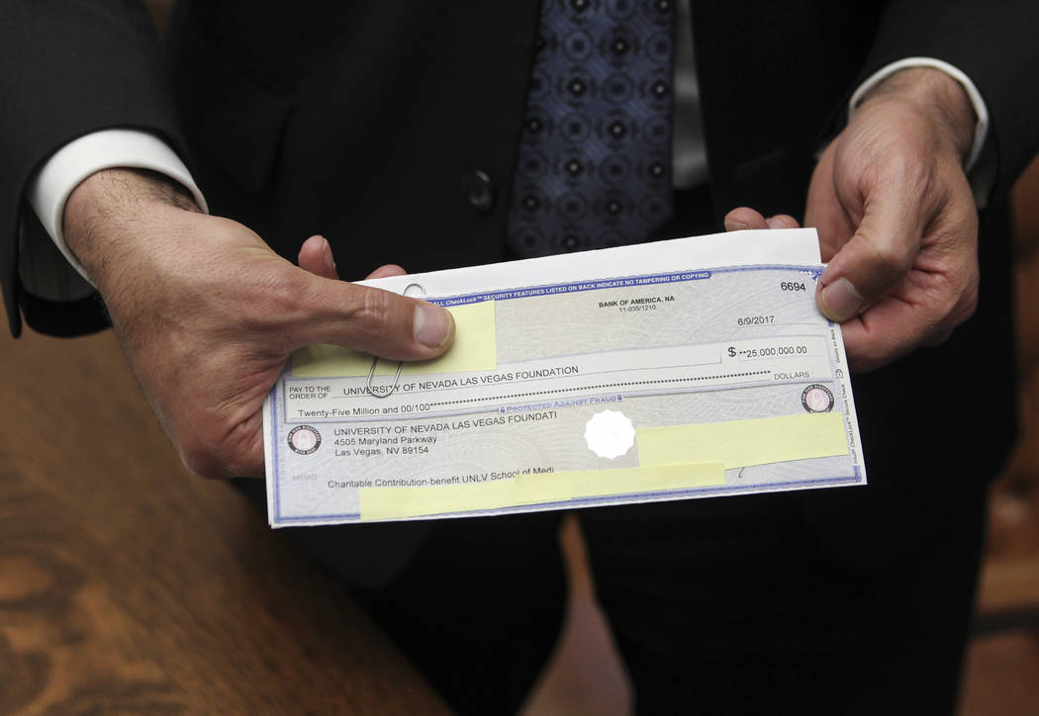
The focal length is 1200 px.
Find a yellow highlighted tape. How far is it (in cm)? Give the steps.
Pixel: (530, 491)
Edge pixels: (361, 506), (723, 472)
Size in pixels = √((723 − 361)² + (506 − 472)²) = 364 px
Physical size ≈ 13.4 cm
Distance = focal length × physical size ÷ size in pixels = 1200 × 13.4 ÷ 364 = 44.2 cm
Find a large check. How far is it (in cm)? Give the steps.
Pixel: (580, 392)
Edge pixels: (268, 445), (842, 345)
Size in pixels = √((842 − 268)² + (445 − 345)²) = 583 px
Physical size ≈ 21.6 cm
Distance = focal length × physical size ÷ size in pixels = 1200 × 21.6 ÷ 583 = 44.5 cm
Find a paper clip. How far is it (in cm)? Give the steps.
Pixel: (398, 363)
Edge pixels: (376, 397), (417, 283)
Size in pixels = √((417 − 376)² + (397 − 283)²) = 121 px
Physical size ≈ 4.5 cm
Distance = focal length × physical size ÷ size in pixels = 1200 × 4.5 ÷ 121 = 44.6 cm
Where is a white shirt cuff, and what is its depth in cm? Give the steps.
Pixel: (95, 161)
Edge pixels: (30, 203), (167, 146)
Size in pixels = √((167 − 30)² + (203 − 146)²) = 148 px
Physical size ≈ 5.8 cm
Distance = focal length × physical size ÷ size in pixels = 1200 × 5.8 ÷ 148 = 47.0 cm
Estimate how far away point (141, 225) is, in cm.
45.1
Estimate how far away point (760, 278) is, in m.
0.45
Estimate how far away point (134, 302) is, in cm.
45.0
